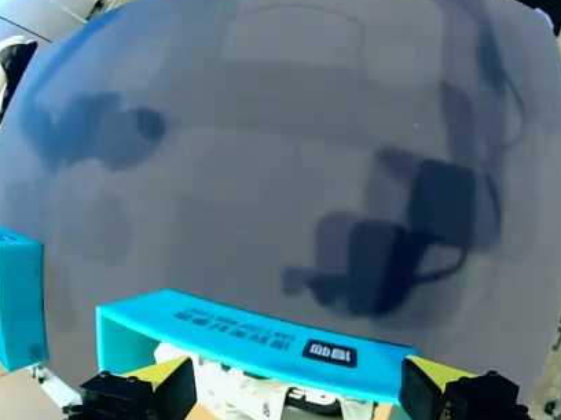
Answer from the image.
Work out how far the spot at column 539, row 294 is from the camera's viewpoint. [centimetres]
27.0 centimeters.
Distance from the spot at column 539, row 294 to the spot at column 308, row 295? [centimetres]
33.3 centimeters.
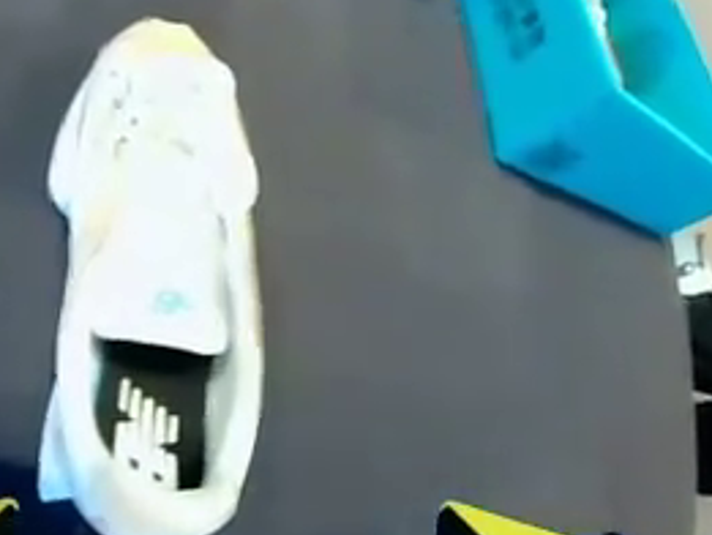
Work out how far the spot at column 293, row 465 is from the camera's viewpoint. [centimetres]
32.2 centimeters.
Distance from the spot at column 538, row 451 to the spot at column 75, row 397? [centimetres]
36.2 centimeters.
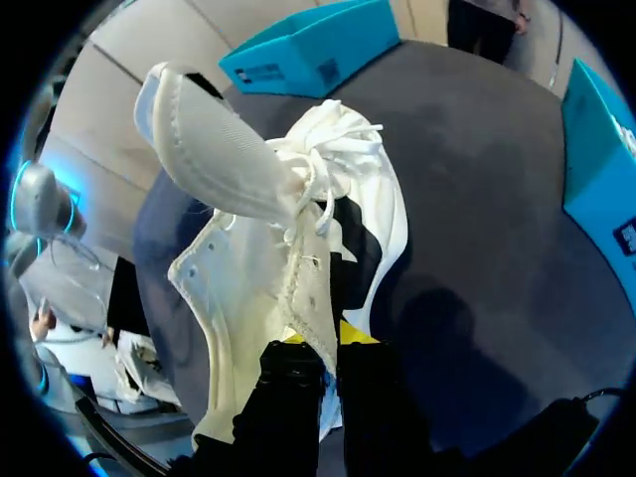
Work out how far the spot at column 416, row 248 is from the camera's viewpoint. [centimetres]
19.2 centimeters.
Distance from the spot at column 456, row 374 to the spot at column 381, row 289? [centimetres]
11.7 centimeters.
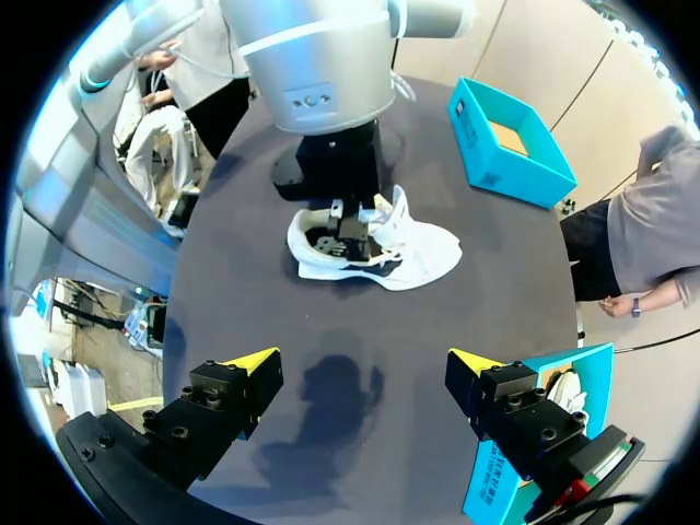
Work out how far the spot at column 422, row 401 is from the camera's viewpoint. [centimetres]
34.0 centimeters.
Distance from the spot at column 422, row 401 to the spot at column 267, row 216? [centimetres]
45.1 centimeters.
